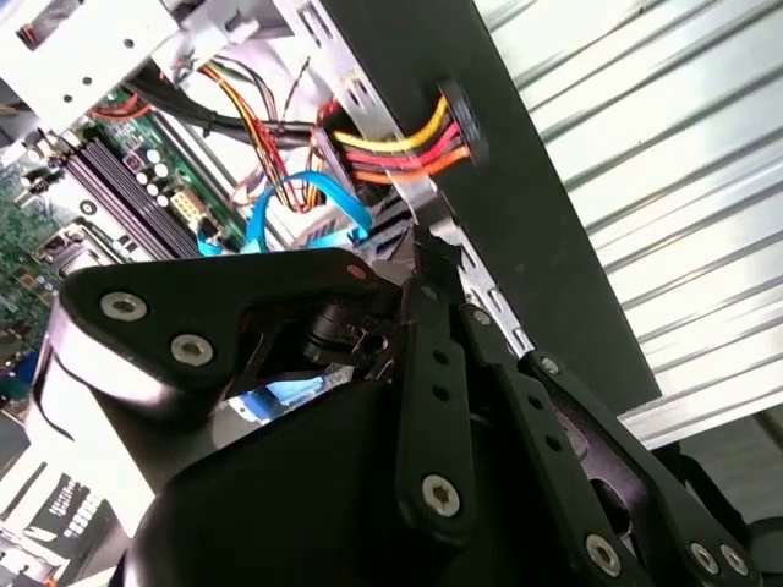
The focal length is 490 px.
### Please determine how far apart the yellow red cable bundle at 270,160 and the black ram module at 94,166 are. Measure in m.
Approx. 0.147 m.

